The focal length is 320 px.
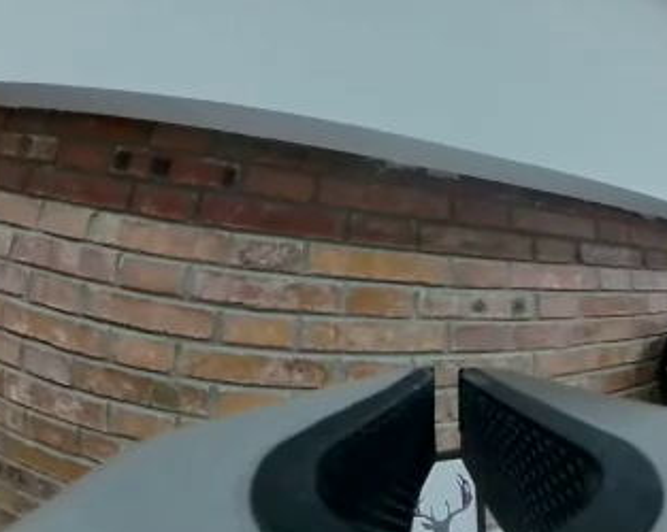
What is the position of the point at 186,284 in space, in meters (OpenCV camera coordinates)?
(-0.229, 0.031, 0.522)

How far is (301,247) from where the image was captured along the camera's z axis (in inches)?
21.02

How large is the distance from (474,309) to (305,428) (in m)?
0.521

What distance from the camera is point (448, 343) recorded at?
529mm

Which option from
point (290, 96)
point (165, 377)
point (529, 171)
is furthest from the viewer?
point (165, 377)

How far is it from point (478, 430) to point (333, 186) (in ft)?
1.598

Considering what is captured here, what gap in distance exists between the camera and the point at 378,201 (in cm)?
54.4

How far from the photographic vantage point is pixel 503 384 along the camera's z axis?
0.296 ft

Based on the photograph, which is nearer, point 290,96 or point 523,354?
point 290,96

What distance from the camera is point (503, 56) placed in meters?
0.431

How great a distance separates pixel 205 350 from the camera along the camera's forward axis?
516 mm

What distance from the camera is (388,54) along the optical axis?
1.373 ft

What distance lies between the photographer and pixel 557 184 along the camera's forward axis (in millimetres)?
467

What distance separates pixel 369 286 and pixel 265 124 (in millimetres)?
294

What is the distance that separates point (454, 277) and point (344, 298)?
19.5 centimetres

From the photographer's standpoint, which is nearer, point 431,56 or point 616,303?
point 431,56

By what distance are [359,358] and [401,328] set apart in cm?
8.4

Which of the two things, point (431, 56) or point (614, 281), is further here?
point (614, 281)

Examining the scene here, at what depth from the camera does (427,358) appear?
52.5cm

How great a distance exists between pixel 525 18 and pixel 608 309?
68.0 centimetres

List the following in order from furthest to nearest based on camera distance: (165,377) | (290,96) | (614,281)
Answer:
1. (614,281)
2. (165,377)
3. (290,96)

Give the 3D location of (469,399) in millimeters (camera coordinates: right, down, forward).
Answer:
(43, 47, 101)

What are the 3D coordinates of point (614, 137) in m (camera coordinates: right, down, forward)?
(0.538, -0.248, 0.431)
